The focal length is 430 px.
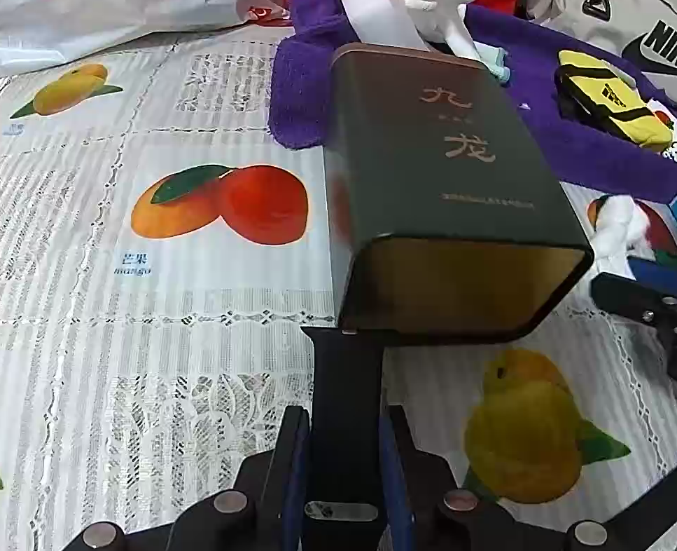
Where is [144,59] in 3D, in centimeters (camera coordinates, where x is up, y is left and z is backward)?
(16.7, 14.7, -27.5)

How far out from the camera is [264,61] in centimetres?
28.2

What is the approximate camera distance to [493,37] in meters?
0.350

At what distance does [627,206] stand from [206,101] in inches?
10.00

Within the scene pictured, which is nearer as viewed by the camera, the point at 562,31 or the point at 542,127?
the point at 542,127

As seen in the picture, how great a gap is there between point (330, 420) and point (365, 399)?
12 millimetres

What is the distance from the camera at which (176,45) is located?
29.2cm

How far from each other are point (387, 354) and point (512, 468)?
0.064 metres

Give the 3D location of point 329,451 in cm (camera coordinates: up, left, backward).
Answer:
(-5.1, 0.3, -11.8)

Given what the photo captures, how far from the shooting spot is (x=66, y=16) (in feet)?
0.763

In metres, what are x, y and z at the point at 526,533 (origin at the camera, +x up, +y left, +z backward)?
(-0.050, -0.037, -0.068)

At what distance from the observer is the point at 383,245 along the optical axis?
0.112m

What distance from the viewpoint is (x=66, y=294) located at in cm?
15.5

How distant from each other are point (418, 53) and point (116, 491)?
21.3cm

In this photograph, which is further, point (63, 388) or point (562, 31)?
point (562, 31)

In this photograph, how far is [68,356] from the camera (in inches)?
5.50

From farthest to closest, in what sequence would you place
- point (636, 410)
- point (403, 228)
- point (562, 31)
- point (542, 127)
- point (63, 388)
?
point (562, 31), point (542, 127), point (636, 410), point (63, 388), point (403, 228)

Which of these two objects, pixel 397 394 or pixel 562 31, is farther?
pixel 562 31

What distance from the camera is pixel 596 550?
0.180 feet

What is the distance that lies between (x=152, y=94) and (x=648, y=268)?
12.18 inches

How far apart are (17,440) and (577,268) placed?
207 mm

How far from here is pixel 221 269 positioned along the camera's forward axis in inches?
6.76

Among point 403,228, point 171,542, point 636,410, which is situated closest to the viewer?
point 171,542
